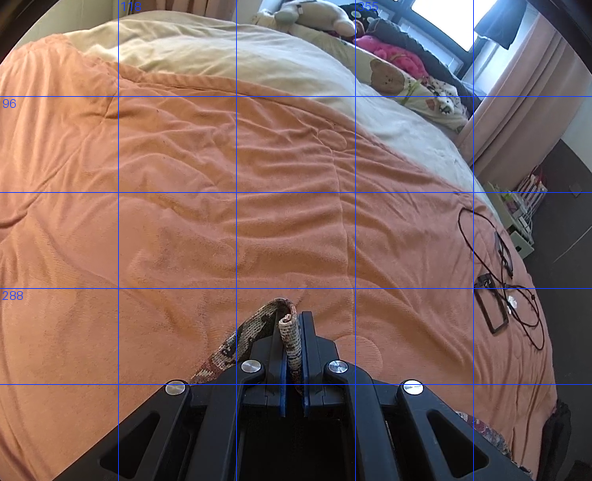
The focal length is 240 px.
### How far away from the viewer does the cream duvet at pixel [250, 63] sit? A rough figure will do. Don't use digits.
Thirty-nine centimetres.

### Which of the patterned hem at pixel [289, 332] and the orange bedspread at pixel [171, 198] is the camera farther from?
The orange bedspread.

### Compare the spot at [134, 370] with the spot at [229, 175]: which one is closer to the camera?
The spot at [134, 370].

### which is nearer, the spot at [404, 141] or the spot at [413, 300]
The spot at [413, 300].

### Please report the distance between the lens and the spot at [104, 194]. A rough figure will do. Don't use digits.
Nineteen centimetres.

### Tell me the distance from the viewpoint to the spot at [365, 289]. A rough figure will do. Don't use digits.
Twenty-three centimetres.

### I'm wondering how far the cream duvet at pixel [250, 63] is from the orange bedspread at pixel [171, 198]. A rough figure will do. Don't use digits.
Thirty-six centimetres.

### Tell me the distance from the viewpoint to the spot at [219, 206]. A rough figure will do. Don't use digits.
Twenty-four centimetres.

